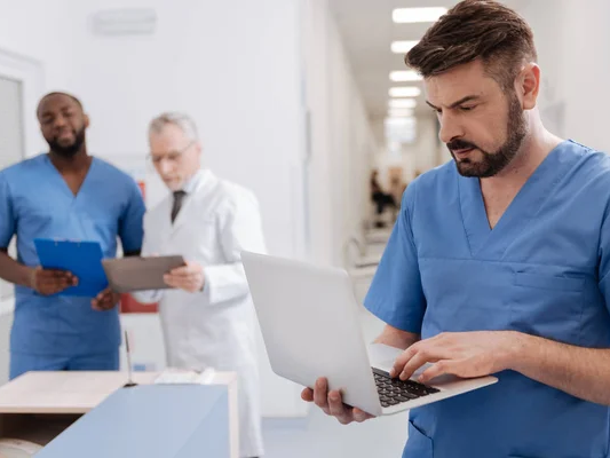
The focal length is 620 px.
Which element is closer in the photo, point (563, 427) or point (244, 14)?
point (563, 427)

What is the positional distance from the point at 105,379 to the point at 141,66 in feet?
6.57

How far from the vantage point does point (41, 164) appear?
2.39m

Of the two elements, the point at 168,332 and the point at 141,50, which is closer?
the point at 168,332

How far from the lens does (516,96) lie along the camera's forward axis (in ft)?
3.30

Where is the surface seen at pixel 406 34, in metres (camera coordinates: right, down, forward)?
(1.00, -1.91, 6.09)

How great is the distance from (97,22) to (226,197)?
1640mm

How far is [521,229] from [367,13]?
4.53 metres

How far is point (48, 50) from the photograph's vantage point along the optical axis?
3.25 metres

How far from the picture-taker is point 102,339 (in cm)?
235

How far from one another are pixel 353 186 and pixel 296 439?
492 cm

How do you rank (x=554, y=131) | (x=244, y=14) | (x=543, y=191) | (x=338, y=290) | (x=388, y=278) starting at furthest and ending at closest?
(x=554, y=131) > (x=244, y=14) > (x=388, y=278) > (x=543, y=191) > (x=338, y=290)

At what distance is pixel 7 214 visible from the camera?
2.32 metres

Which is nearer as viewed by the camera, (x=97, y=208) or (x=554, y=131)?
(x=97, y=208)

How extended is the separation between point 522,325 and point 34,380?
5.31ft

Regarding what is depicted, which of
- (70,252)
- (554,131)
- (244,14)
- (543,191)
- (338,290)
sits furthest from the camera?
(554,131)

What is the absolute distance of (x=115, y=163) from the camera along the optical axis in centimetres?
345

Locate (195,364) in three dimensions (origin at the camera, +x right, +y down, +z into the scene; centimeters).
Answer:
(-41, 50, 231)

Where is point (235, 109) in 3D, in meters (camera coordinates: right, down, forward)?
(-0.38, -0.65, 3.38)

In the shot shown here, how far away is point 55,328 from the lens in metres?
2.27

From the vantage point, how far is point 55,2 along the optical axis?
3.27 metres

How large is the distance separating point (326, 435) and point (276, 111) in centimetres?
174

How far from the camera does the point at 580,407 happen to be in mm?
997
